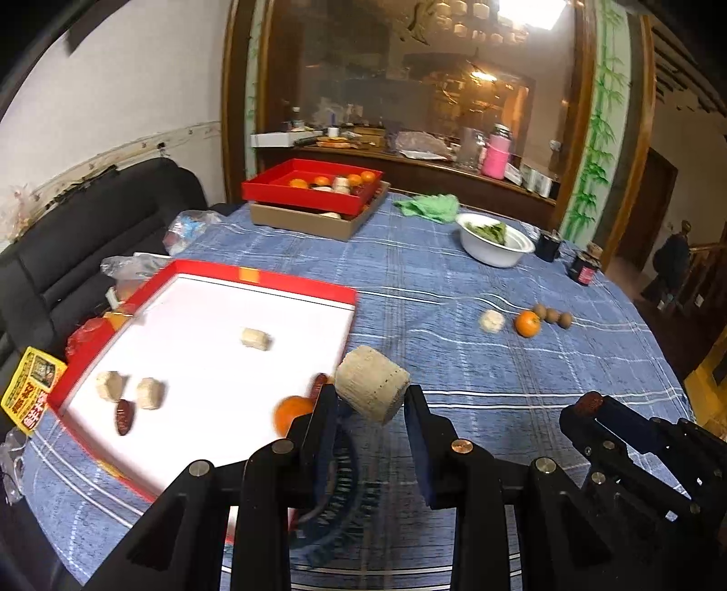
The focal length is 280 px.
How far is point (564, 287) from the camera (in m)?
0.43
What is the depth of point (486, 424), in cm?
21.9
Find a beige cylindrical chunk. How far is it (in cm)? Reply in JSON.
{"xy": [256, 339], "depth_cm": 23.9}
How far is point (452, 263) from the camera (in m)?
0.43
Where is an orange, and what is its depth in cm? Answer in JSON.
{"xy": [291, 407], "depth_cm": 18.3}
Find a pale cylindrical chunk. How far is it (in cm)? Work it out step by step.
Pixel: (369, 382)
Opposite edges: (354, 408), (388, 359)
Size in the image = √((388 - 354)² + (408 - 359)²) = 60 px
Physical size ≈ 2.5 cm
Depth = focal length · physical size / size in the image = 280 · 2.5 / 60 = 11.7 cm
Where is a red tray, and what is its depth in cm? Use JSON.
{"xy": [268, 187], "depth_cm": 44.9}
